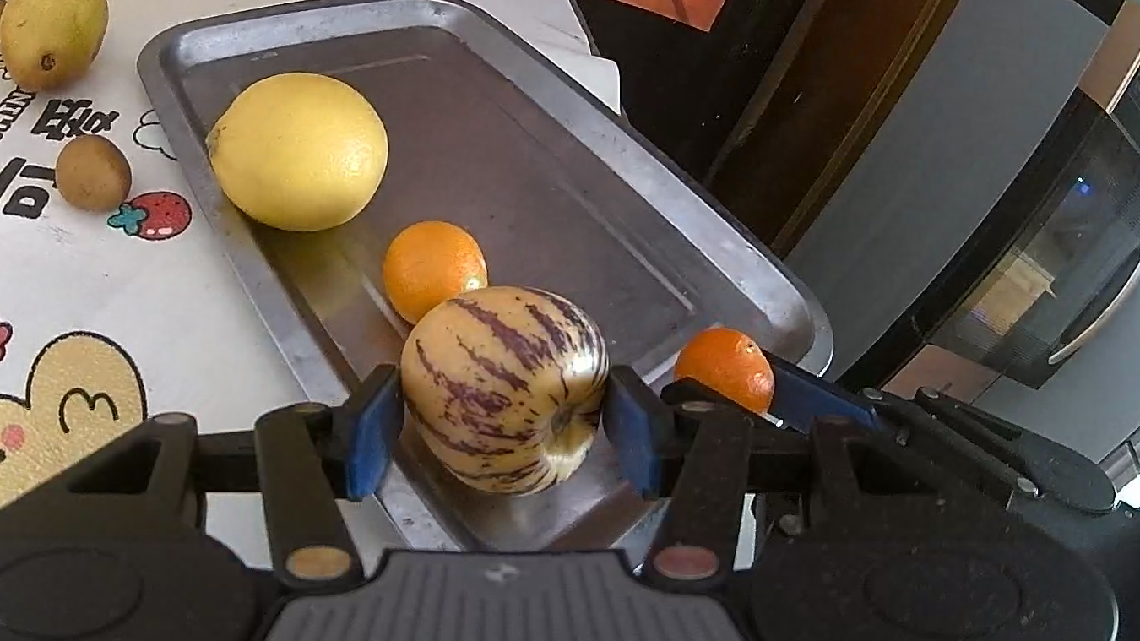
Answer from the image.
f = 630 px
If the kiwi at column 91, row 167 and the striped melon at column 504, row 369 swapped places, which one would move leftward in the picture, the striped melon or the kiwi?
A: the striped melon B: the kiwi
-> A
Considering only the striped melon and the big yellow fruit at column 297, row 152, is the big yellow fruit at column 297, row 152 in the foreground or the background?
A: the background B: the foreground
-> A
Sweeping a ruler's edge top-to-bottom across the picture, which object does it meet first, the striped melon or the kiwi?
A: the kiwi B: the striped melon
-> A
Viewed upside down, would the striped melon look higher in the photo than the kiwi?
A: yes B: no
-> A
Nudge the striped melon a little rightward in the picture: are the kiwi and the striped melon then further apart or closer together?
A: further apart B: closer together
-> A
